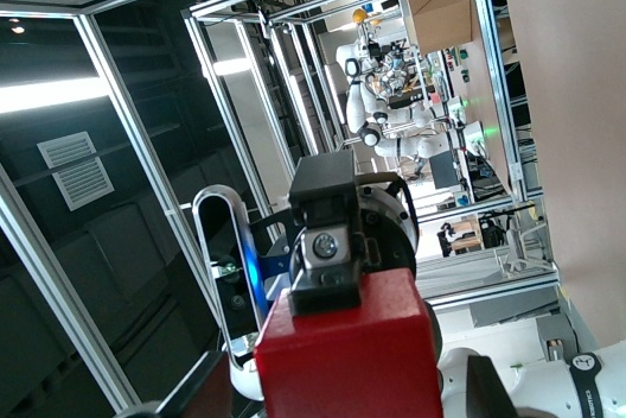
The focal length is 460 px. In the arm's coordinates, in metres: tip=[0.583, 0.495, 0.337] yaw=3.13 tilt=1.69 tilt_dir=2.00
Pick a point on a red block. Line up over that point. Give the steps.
Red block: at (350, 384)
Spot straight below the gripper: (424, 353)
Error right in the picture ≈ -0.002 m
Error up in the picture ≈ 0.008 m, ignoring height (the point only appears below the landing spot because of the viewpoint)
Picture right, in the arm's axes = (cos(yaw), sin(yaw)) = (cos(3.13), sin(3.13)) = (-1.000, 0.012)
Picture up, in the arm's axes = (-sin(yaw), cos(yaw)) = (-0.012, -1.000)
Move = error right × picture right + error up × picture up = -0.002 × (-1.000, 0.012) + 0.008 × (-0.012, -1.000) = (0.002, -0.008) m
New position = tip + move = (0.583, 0.495) + (0.002, -0.008) = (0.585, 0.487) m
Distance to move = √(0.002² + (-0.008)²) = 0.008 m
Lined up before the move (within 0.02 m)? 0.008 < 0.02, so yes
